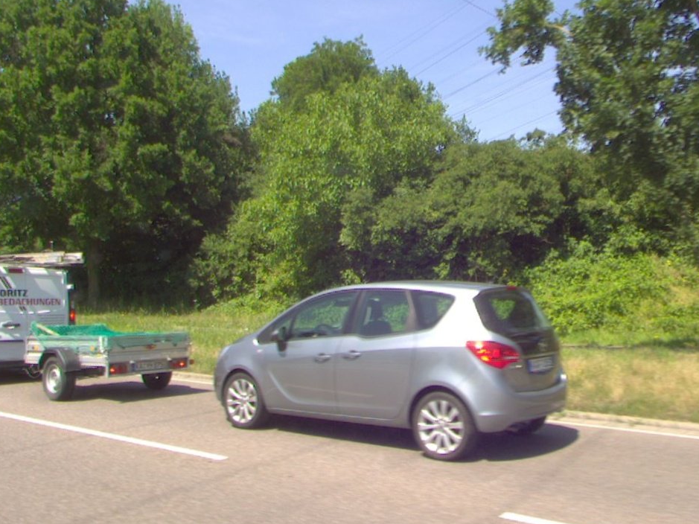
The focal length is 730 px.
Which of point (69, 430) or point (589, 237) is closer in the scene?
point (69, 430)

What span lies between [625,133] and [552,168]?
11168mm

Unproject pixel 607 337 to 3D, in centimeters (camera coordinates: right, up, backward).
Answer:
(569, -160, -1564)

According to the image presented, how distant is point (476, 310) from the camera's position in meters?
6.60

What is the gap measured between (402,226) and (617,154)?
10.5 metres

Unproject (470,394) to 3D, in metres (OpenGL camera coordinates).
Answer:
(1.08, -1.12, -6.34)

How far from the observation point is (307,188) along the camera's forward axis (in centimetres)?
2295

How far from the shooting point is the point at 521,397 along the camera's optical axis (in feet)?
20.9

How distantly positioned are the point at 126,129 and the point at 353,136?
32.5 ft

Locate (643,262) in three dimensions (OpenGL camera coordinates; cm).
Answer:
(805, 1, -1938)

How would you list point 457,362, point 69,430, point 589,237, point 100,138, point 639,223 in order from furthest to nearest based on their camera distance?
point 100,138 > point 589,237 > point 639,223 > point 69,430 > point 457,362

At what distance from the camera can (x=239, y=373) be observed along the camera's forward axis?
835 centimetres

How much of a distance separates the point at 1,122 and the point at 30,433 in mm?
25180

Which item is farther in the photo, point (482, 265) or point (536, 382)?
point (482, 265)

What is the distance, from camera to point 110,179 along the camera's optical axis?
1131 inches

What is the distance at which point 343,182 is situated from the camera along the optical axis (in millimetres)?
23150

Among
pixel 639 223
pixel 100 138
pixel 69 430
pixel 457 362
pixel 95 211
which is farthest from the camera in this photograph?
pixel 95 211

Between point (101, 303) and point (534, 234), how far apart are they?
20.8 metres

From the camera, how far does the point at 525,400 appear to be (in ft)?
20.9

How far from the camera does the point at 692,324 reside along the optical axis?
1590cm

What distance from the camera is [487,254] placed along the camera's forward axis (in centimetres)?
2098

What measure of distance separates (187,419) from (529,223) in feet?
47.9

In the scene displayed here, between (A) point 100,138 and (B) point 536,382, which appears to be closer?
(B) point 536,382
